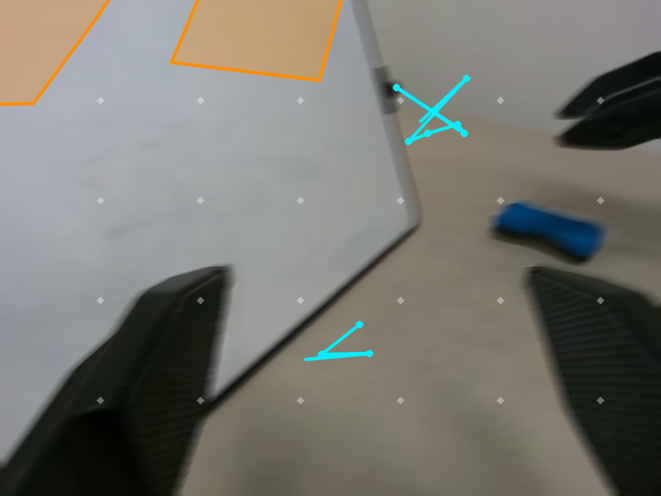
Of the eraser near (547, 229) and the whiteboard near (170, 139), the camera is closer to the whiteboard.
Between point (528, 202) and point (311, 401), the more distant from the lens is point (528, 202).
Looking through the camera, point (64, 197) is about 14.6 cm away.
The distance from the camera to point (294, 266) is 23.3 cm.
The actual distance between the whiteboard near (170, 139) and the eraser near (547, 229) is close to 25.8 cm.
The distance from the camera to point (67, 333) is 14.2 cm.
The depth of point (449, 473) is 16.3 cm.
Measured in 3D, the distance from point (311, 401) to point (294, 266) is 6.9 cm.
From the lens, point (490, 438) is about 17.7 cm away.
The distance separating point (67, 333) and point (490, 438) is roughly 15.8 cm.
